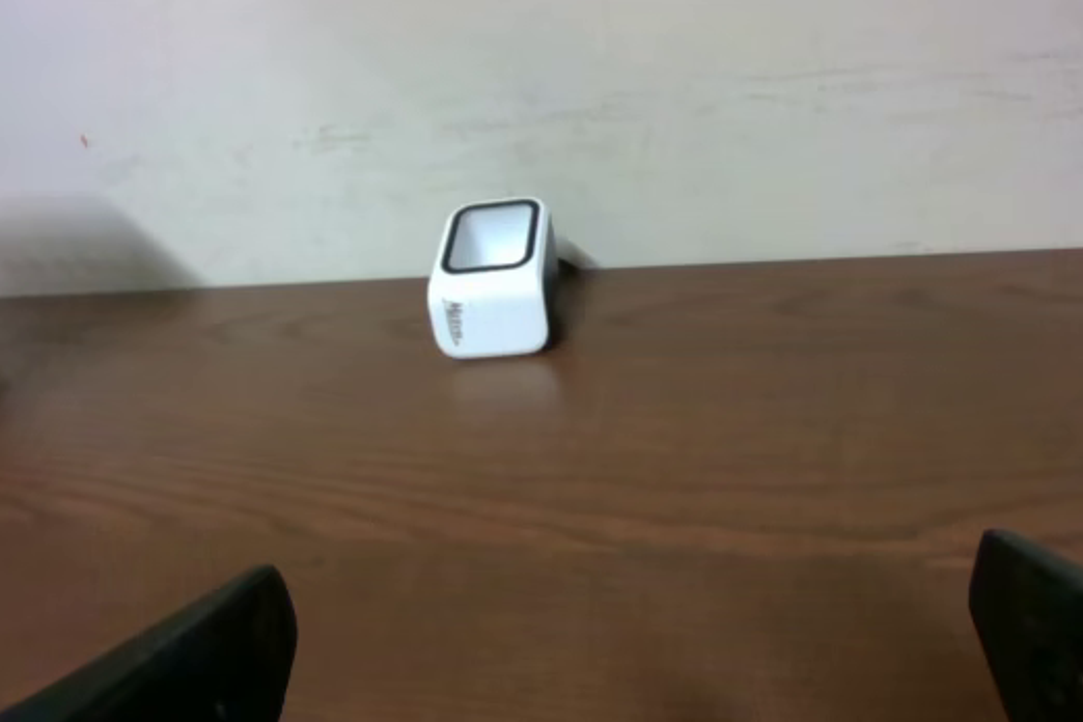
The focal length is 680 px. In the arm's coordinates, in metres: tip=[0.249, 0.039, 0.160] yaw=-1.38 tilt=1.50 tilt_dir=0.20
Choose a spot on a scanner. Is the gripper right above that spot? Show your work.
Scanner: pixel (492, 281)
Where the gripper would land: below the picture
Offset right in the picture ≈ -0.102 m
Offset up in the picture ≈ 0.388 m
Picture right, in the arm's axes = (cos(yaw), sin(yaw)) = (cos(-1.38), sin(-1.38)) = (0.190, -0.982)
Picture up, in the arm's axes = (-sin(yaw), cos(yaw)) = (0.982, 0.190)
Move = offset right × picture right + offset up × picture up = -0.102 × (0.190, -0.982) + 0.388 × (0.982, 0.190) = (0.362, 0.174) m
Goal = tip + move = (0.249, 0.039) + (0.362, 0.174) = (0.611, 0.213) m
Distance to move = √(0.362² + 0.174²) = 0.402 m
Lined up (within 0.02 m)? 0.402 ≥ 0.02, so no
